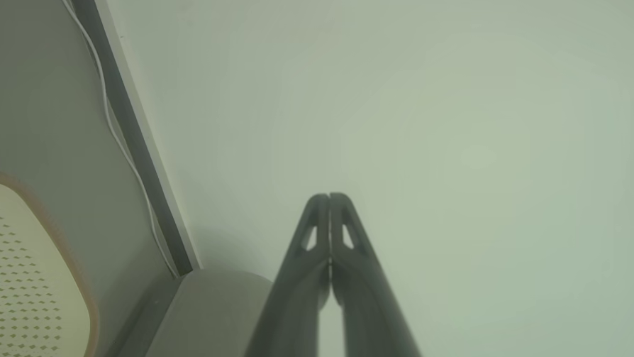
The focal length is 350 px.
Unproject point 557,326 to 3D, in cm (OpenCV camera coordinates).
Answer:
(71.0, 43.9, 96.5)

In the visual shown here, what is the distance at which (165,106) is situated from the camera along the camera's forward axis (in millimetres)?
763

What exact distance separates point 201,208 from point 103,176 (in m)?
0.24

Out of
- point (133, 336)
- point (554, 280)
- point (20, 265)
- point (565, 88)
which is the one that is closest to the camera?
point (20, 265)

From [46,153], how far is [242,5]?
1.401 ft

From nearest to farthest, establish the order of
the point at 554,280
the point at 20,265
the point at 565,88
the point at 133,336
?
the point at 20,265
the point at 565,88
the point at 133,336
the point at 554,280

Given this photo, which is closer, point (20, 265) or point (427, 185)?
point (20, 265)

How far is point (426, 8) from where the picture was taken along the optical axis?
604 mm

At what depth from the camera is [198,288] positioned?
787mm

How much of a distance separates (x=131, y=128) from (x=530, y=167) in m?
0.89

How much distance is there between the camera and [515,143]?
708 millimetres

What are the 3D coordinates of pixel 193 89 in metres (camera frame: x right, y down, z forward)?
(-0.257, -0.188, 0.737)

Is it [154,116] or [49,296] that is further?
[154,116]

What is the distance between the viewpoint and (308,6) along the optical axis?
0.63 meters

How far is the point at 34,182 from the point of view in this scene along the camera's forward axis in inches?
22.37

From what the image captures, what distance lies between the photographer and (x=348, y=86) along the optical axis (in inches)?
27.28

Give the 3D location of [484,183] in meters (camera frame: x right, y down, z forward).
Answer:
(0.382, 0.011, 0.764)

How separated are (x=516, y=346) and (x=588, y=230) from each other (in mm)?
468

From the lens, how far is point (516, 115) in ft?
2.23

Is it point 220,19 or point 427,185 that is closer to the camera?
point 220,19

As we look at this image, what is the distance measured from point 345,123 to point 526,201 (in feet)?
1.51

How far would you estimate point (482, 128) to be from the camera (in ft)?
2.30

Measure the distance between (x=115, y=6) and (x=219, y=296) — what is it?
62.0 centimetres
